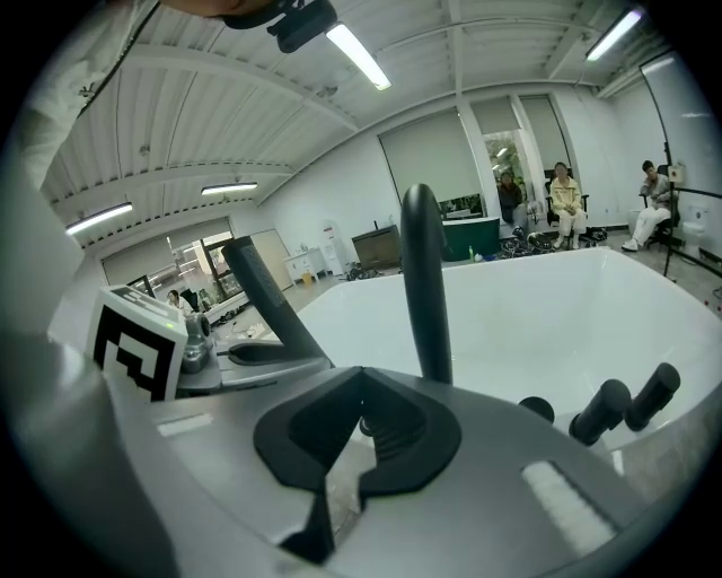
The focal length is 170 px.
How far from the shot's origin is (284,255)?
15.073ft

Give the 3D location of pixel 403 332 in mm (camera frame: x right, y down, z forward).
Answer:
(212, 253, 896)

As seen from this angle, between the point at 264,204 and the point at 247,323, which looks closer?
the point at 247,323

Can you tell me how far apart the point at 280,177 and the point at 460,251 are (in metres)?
4.226

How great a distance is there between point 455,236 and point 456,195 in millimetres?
1069

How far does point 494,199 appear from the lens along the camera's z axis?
2.257 meters

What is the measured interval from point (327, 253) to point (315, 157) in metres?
2.070

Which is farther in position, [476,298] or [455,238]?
[455,238]

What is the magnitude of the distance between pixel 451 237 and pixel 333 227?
252.5cm

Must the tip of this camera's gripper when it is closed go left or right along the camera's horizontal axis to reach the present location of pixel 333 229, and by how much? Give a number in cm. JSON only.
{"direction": "left", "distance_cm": 68.9}

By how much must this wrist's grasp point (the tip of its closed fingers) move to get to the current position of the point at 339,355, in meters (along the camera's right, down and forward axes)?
(-0.129, 0.319, 0.768)

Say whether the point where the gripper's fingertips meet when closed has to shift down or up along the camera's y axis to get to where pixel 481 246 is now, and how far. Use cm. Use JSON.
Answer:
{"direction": "up", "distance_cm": 60.7}

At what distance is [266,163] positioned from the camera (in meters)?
2.716

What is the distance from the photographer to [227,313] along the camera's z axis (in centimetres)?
358.4

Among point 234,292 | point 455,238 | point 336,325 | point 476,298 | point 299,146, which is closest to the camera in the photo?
point 476,298

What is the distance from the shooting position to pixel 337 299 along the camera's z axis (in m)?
0.958

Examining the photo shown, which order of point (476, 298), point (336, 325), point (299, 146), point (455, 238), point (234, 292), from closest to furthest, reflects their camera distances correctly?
point (476, 298) < point (336, 325) < point (455, 238) < point (299, 146) < point (234, 292)

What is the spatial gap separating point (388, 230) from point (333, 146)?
203.7 centimetres

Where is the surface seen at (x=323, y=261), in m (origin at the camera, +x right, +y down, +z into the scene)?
(-1.044, -0.628, 4.249)

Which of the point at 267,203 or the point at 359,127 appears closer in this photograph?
the point at 359,127

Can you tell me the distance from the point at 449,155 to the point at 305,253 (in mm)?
3552

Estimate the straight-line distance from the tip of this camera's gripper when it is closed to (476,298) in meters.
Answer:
0.761

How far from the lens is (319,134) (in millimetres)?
2449

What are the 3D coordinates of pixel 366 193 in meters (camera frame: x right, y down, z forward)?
(0.036, -1.812, 3.108)

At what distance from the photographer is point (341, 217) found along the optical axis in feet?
11.541

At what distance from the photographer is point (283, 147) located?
2432mm

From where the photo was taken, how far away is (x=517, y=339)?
60.7cm
